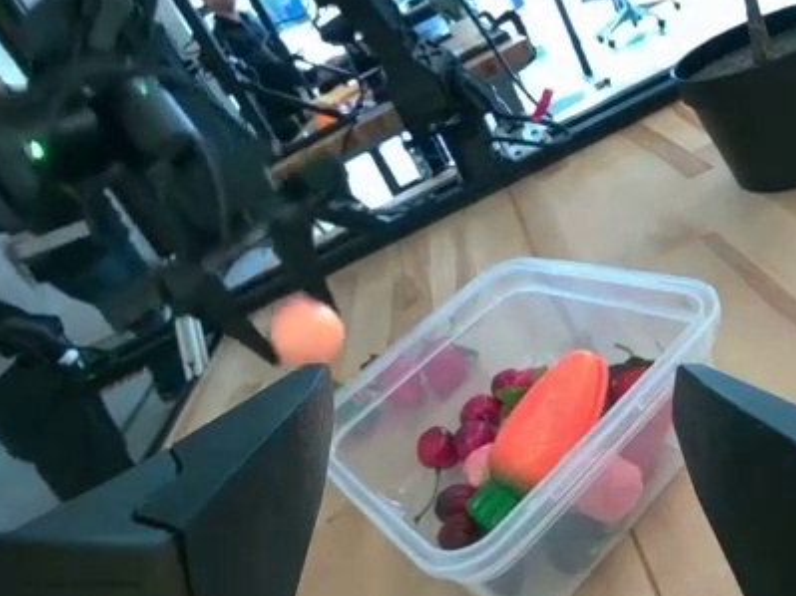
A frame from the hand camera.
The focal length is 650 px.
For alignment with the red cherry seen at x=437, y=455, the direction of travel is left.
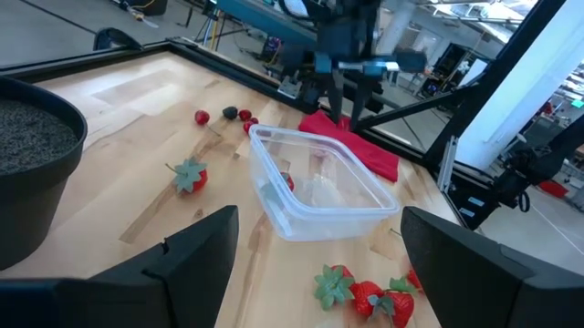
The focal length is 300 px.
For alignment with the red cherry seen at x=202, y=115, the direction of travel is left.
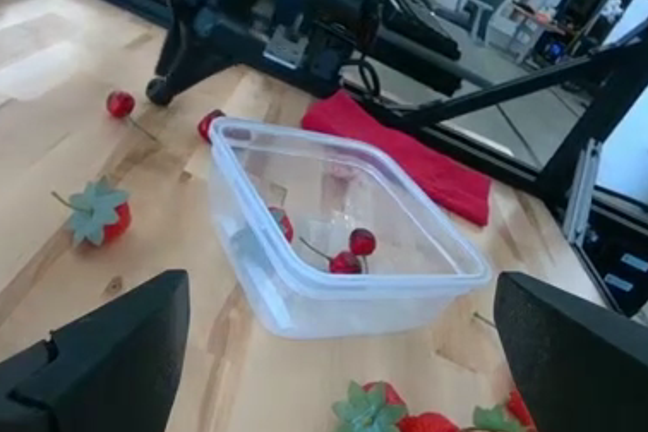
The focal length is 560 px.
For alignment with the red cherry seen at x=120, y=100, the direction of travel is left.
